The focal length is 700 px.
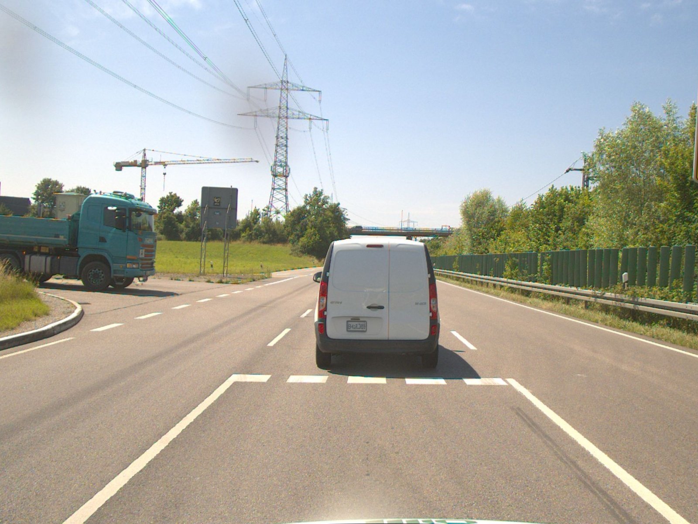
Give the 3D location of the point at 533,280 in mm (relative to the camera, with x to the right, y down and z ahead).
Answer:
(7724, 725, 29211)

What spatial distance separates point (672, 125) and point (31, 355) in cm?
2266

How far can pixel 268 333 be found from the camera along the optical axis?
14.2m

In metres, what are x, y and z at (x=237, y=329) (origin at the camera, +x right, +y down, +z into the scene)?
(-2.36, 1.35, 15.07)

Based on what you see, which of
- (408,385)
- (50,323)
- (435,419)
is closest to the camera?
(435,419)

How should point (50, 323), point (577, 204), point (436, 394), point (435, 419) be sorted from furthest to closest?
1. point (577, 204)
2. point (50, 323)
3. point (436, 394)
4. point (435, 419)

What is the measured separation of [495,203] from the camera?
59.7 m

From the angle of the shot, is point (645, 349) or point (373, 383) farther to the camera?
point (645, 349)

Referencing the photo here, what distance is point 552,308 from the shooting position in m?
23.2

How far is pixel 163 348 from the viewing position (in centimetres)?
1177

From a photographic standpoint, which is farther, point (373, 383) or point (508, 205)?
point (508, 205)

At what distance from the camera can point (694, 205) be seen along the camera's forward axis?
2061 cm

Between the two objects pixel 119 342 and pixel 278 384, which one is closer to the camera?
pixel 278 384

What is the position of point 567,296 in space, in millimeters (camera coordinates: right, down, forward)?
(7548, 1151, 24033)

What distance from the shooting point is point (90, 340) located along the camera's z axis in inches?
514

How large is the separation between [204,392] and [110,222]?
2051 cm

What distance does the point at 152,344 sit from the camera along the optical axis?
12.4 meters

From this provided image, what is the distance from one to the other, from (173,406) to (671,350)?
9.03m

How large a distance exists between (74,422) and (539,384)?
5.40m

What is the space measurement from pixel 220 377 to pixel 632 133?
20522mm

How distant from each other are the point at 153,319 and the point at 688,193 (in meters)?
15.8

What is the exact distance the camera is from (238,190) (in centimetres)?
4550

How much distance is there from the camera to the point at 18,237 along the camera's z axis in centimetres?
2648
